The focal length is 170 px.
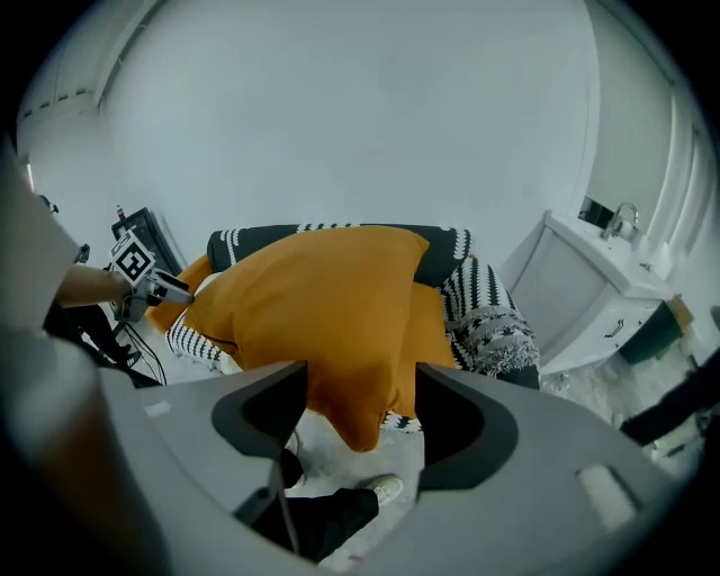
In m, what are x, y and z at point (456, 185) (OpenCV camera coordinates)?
(0.389, -0.392, 0.584)

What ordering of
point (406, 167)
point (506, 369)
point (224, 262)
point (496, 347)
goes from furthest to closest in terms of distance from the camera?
point (224, 262) > point (406, 167) > point (496, 347) > point (506, 369)

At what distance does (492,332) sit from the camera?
0.42 meters

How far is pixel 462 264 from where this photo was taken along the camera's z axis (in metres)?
0.68

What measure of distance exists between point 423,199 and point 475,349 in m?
0.60

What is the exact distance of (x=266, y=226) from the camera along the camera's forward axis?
0.85 m

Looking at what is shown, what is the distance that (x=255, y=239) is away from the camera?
84.4cm

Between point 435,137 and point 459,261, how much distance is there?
51.4 centimetres

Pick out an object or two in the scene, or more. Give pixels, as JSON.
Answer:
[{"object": "cushion", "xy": [327, 304]}]

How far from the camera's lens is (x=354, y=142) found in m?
0.56

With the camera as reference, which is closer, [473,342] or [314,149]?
[473,342]

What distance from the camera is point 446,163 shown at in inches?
21.36

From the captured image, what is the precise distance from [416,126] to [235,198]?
0.97 m

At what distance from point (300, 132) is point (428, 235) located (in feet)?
2.30

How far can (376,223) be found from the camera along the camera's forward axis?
2.504 ft

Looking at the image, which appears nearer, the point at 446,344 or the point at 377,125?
the point at 446,344

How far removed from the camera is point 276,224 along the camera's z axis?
853 mm

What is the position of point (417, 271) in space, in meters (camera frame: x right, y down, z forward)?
(0.266, -0.044, 0.761)
